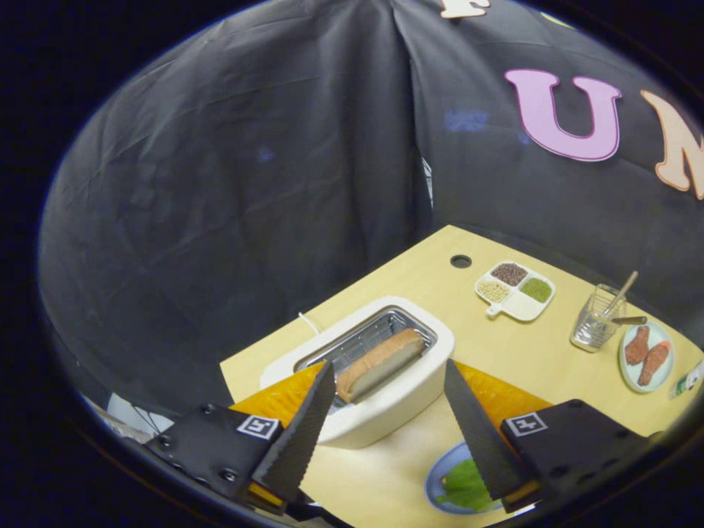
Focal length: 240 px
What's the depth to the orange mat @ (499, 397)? Depth: 7.9 cm.
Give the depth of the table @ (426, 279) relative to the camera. It's 55.2 cm away.
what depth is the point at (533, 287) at 41.6 cm or so.
